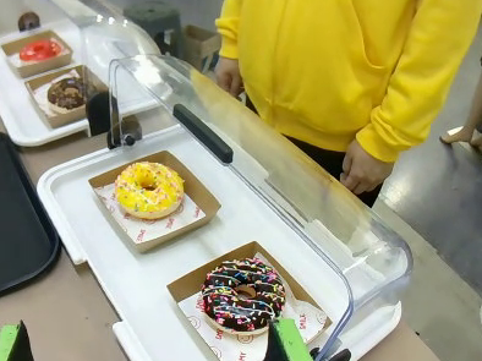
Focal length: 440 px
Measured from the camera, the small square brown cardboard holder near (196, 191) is 23.8 in away.
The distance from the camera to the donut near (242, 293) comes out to 18.4 in.
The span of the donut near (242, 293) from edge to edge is 3.6 in.
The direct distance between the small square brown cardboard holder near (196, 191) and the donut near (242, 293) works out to 7.1 in.
